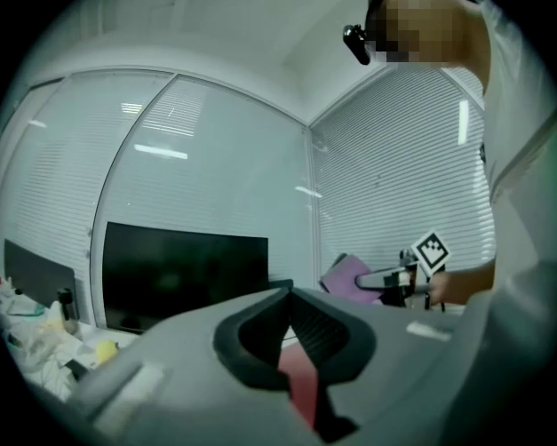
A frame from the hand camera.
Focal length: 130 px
### Is the cloth at (350, 274) located more distant from the camera compared to the spot at pixel (381, 262)? Return a boolean.
false

### How far away from the viewer does the spot at pixel (225, 288) sit? No need to be exact.
46 cm

### Need the closer of the spot at pixel (344, 171) and the spot at pixel (294, 147) to the camera.
the spot at pixel (344, 171)

### Tell me the distance from the viewpoint to the spot at pixel (300, 275). No need to be exact.
89 cm

### Work out how far the cloth at (350, 274) is from the spot at pixel (300, 275). No need to be exact.
68 cm

### Give the depth of the spot at pixel (276, 278) relative to the camera. No need to be exact.
80 cm

### How far into the scene is the spot at pixel (188, 163), counting from the camera? No need to be exact.
62 cm

